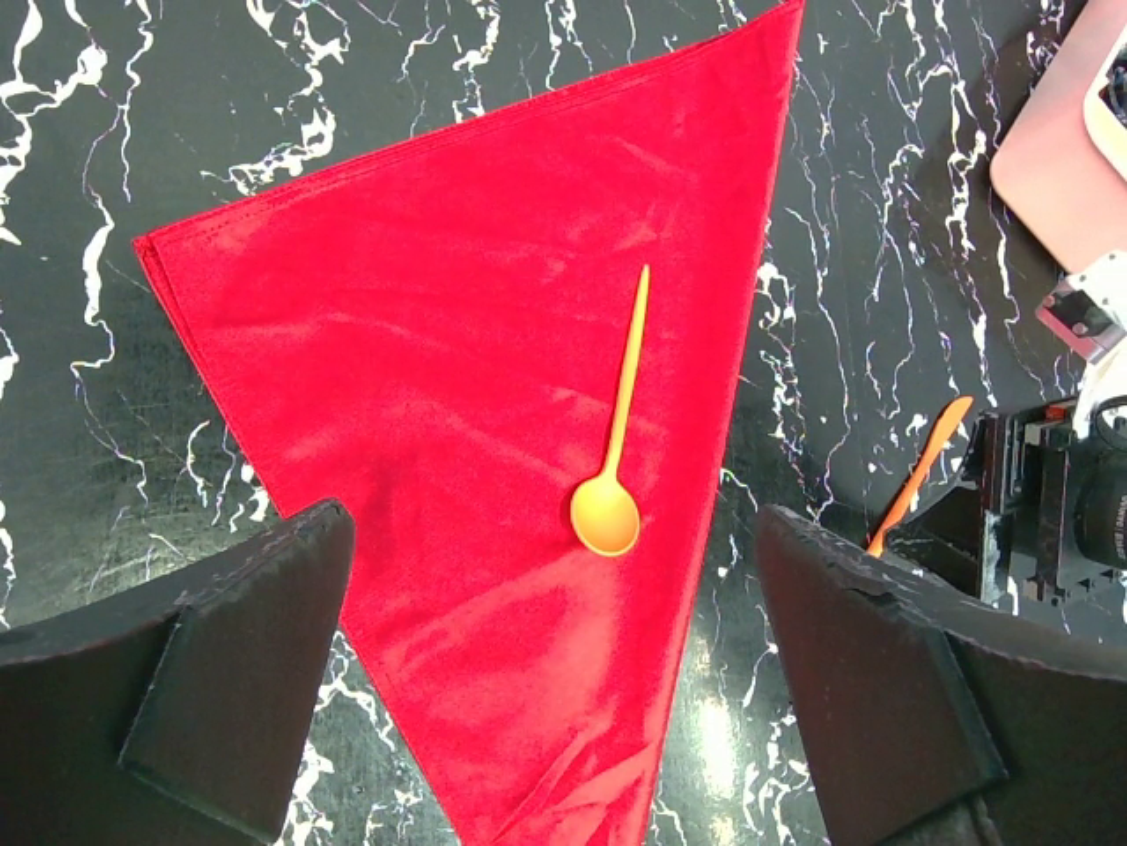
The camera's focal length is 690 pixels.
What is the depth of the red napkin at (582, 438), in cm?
39.1
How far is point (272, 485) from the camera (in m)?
0.330
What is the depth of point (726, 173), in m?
0.446
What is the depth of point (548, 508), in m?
0.376
